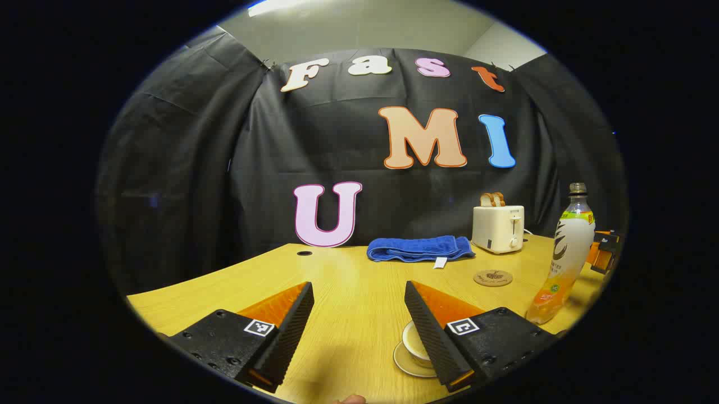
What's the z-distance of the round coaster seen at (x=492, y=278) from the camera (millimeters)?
Close to 266 mm.
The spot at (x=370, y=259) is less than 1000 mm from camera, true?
yep
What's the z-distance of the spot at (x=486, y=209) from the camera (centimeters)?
Maybe 50.6 cm.
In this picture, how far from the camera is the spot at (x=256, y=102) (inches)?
About 26.9 in from the camera.
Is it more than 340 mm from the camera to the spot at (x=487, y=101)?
yep
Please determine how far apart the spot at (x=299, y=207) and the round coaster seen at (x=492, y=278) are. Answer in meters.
0.732 m
